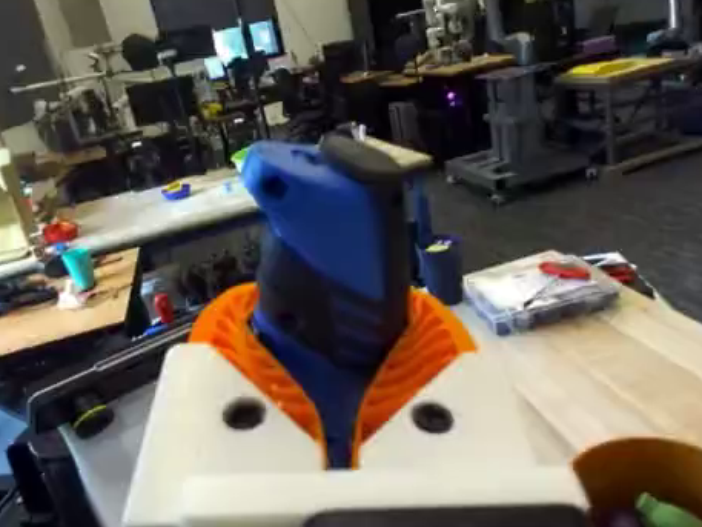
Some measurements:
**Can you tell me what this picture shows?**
A gripper with white and orange fingers holds a blue and black object above a wooden table, with a cluttered workshop full of benches, equipment and monitors behind it.

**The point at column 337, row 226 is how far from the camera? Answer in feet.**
around 0.4 ft

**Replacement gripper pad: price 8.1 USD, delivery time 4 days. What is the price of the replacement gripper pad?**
The replacement gripper pad costs 8.1 USD.

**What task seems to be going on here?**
Gripping a blue and black object

